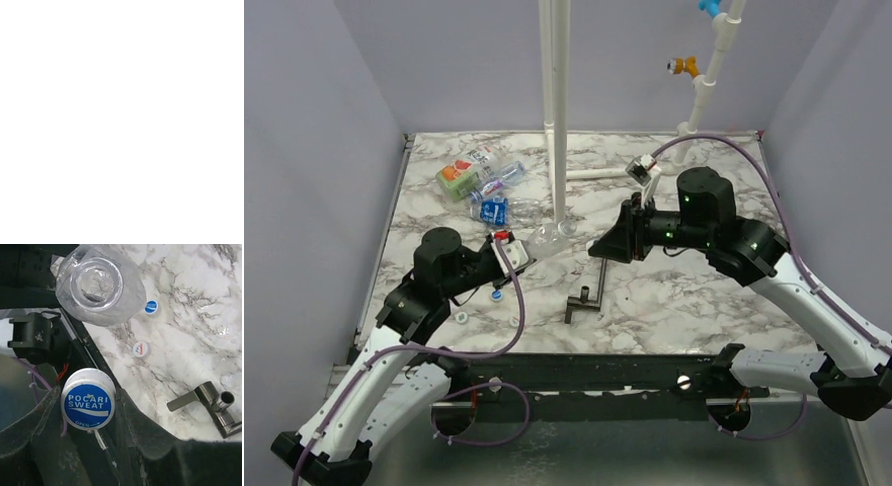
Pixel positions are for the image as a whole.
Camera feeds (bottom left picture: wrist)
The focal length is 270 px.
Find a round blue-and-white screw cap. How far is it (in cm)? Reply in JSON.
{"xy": [88, 401], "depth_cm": 13.9}
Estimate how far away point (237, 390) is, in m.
0.407
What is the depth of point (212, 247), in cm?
48.5
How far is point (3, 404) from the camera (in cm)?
69.6
